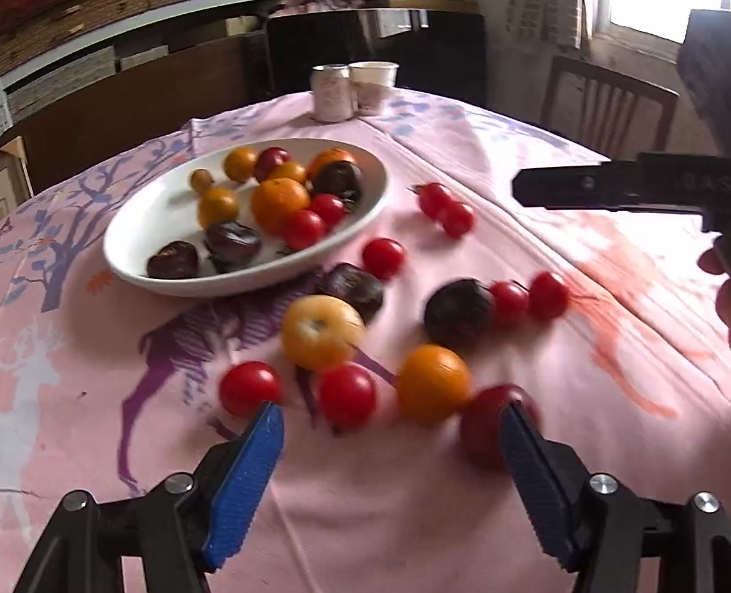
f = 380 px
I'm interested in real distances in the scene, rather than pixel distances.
The Euclidean distance from point x=213, y=205 to point x=551, y=519 measures twelve inches.
The Euclidean distance from point x=513, y=356 to point x=619, y=493 measures six inches.
The Euclidean distance from point x=265, y=271 to point x=381, y=362 measures three inches.
